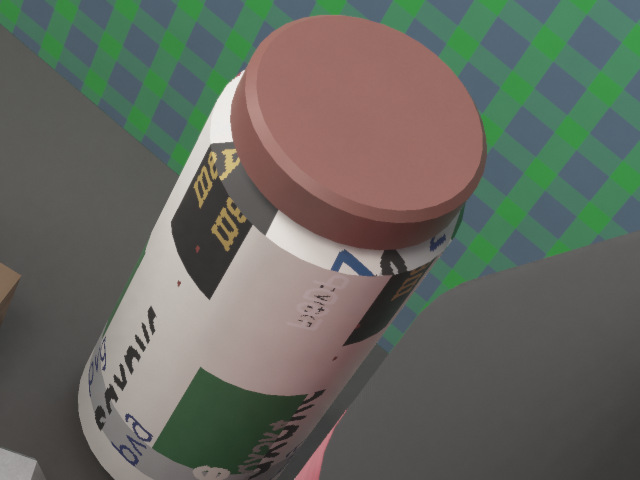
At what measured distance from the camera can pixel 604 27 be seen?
850 mm

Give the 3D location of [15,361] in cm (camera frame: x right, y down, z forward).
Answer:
(-8.8, 3.5, 51.3)

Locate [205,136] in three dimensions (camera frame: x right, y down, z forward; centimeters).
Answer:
(-2.7, -2.4, 41.6)

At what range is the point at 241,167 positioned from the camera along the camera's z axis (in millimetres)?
404

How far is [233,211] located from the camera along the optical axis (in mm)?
404

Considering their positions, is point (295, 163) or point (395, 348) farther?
point (295, 163)

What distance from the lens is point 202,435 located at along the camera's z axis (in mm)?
464

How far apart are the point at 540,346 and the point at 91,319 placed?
0.848 feet

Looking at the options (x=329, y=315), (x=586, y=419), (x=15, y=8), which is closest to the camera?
(x=586, y=419)

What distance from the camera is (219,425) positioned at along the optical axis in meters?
0.459

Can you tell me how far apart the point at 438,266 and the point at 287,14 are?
0.167m

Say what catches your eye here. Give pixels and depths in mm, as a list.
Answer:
- jar (282, 252): 401 mm

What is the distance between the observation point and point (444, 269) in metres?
1.006

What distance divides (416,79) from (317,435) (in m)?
0.155

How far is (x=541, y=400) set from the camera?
292 millimetres

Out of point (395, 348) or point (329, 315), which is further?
point (329, 315)

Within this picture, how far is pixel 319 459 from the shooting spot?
1.153 feet

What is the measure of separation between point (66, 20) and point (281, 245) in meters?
0.702
